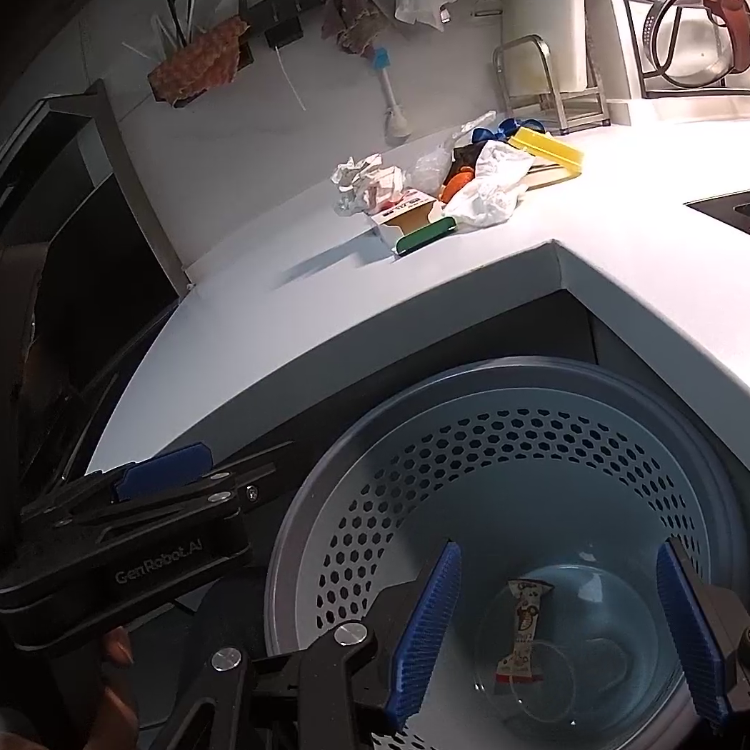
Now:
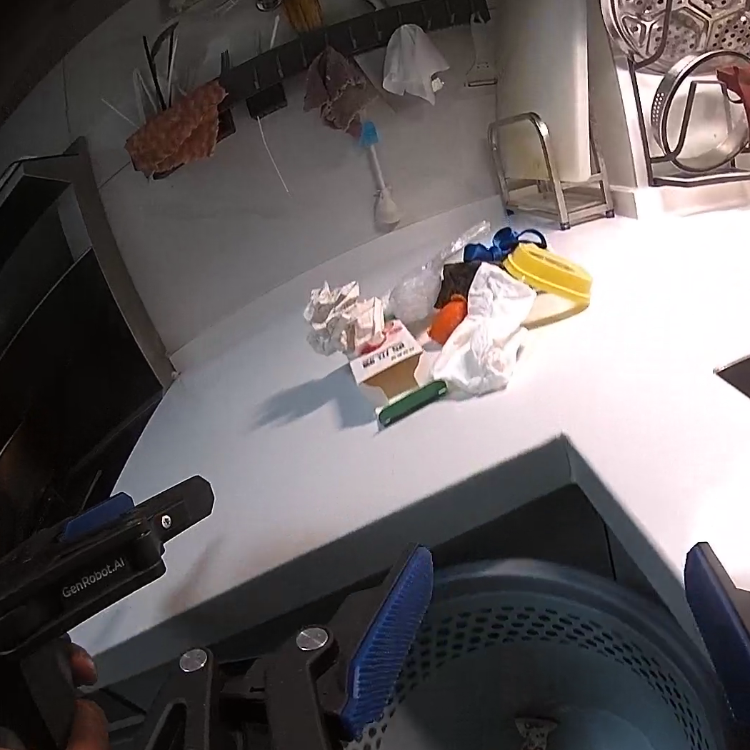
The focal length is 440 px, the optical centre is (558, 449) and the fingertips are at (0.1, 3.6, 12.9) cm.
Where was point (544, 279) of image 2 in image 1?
[542, 148]
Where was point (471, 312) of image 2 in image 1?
[478, 175]
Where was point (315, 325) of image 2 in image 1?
[342, 188]
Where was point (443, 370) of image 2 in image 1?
[453, 211]
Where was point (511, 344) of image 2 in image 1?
[512, 193]
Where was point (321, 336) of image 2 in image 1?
[346, 198]
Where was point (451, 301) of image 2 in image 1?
[460, 172]
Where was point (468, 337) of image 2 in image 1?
[475, 190]
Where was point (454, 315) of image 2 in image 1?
[463, 179]
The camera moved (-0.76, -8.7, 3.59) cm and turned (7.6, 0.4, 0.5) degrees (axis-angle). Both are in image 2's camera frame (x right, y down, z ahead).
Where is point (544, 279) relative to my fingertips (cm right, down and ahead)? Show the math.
Match in image 1: (542, 148)
Lens distortion: too large to triangulate
Depth ≈ 30.8 cm
Right of the camera ≈ -1.0 cm
Down from the camera ≈ -12.5 cm
Offset = (right, down, depth) - fingertips = (-1.0, -12.5, 30.8) - (0.1, 3.6, 12.9) = (-1.1, -16.1, 17.9) cm
Is that point where the fingertips would close? no
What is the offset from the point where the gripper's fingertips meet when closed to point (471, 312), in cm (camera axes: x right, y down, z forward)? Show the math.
Match in image 1: (478, 175)
Lens distortion: too large to triangulate
Depth ≈ 31.2 cm
Right of the camera ≈ -6.5 cm
Down from the camera ≈ -10.2 cm
Offset = (right, down, depth) - fingertips = (-6.5, -10.2, 31.2) - (0.1, 3.6, 12.9) = (-6.6, -13.8, 18.3) cm
Is that point where the fingertips would close? no
